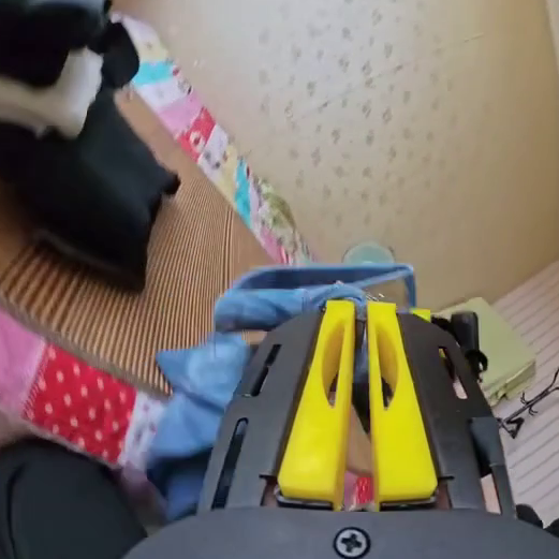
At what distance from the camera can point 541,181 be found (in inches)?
75.98

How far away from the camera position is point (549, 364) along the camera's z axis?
1.945 m

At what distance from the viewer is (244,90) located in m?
1.589

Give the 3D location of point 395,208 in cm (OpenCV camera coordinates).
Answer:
(81.5, -52.8, 205.1)

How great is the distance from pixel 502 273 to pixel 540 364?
1002 mm

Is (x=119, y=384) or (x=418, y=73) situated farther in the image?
(x=418, y=73)

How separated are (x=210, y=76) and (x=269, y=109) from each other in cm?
39.8

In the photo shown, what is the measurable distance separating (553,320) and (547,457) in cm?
140.1

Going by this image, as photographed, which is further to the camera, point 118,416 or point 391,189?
point 391,189

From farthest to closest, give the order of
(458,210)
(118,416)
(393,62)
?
1. (458,210)
2. (393,62)
3. (118,416)

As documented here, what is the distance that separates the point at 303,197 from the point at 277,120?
0.521m

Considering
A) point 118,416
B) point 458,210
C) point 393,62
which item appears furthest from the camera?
point 458,210

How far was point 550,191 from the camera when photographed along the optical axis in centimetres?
197.7

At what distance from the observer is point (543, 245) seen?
90.84 inches

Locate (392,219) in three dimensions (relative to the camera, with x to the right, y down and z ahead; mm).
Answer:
(807, -455, 2094)

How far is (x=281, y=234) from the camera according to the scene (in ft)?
5.360

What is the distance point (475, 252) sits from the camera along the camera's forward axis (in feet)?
7.560

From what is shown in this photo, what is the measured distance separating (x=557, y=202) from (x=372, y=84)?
2.196m

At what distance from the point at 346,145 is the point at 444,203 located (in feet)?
2.994

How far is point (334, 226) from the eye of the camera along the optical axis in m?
2.099

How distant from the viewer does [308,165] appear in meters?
1.859

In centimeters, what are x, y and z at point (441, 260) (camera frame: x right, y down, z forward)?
(136.4, -18.6, 232.0)
